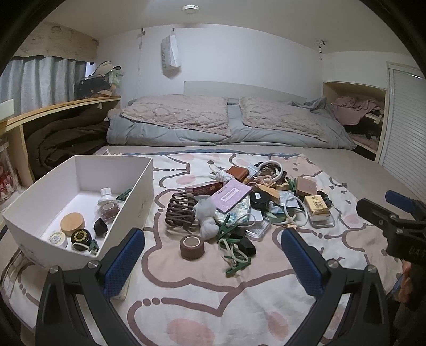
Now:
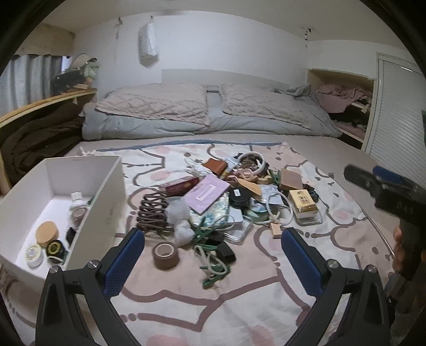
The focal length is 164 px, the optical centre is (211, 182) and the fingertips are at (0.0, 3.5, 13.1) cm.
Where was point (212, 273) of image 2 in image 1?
[236, 262]
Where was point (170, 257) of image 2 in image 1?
[197, 248]
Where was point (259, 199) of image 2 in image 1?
[277, 202]
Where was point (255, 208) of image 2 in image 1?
[273, 210]
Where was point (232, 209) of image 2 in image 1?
[253, 210]
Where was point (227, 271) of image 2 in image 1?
[248, 262]
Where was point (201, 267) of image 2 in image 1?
[226, 257]
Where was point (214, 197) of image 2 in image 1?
[237, 198]
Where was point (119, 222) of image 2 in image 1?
[147, 217]
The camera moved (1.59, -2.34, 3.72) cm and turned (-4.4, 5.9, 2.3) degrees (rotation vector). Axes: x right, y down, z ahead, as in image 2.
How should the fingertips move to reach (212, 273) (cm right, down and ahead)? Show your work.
Match in image 1: (236, 262)
Lens distortion: large, but it has little effect on this depth
Corrected for the turn = (236, 262) rotated by (4.4, -5.9, -2.3) degrees = (221, 245)
Shift in y = 245 − 273 = -28 px
Pixels from centre = 245 − 182 = 63 px
Depth = (focal length × move down − pixels from centre × move ahead) / shift = (164 × (-2.34) − 63 × 3.72) / (-28) = (-383.76 − 234.36) / (-28) = -618.12 / (-28) = 22.1 cm
Right of the camera ≈ 0.2 cm
Down from the camera ≈ 13.7 cm
From the fingertips = (right, down, depth) − fingertips = (0.2, 13.7, 22.1) − (0.0, 3.5, 13.1) = (0.2, 10.2, 9.0) cm
Between the fingers? no
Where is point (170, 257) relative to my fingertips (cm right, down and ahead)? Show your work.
Match in image 1: (197, 248)
Lens distortion: too large to triangulate
Estimated depth ≈ 22.5 cm
Right of the camera ≈ -6.1 cm
Down from the camera ≈ 11.4 cm
From the fingertips = (right, down, depth) − fingertips = (-6.1, 11.4, 22.5) − (0.0, 3.5, 13.1) = (-6.1, 7.9, 9.4) cm
Between the fingers? no
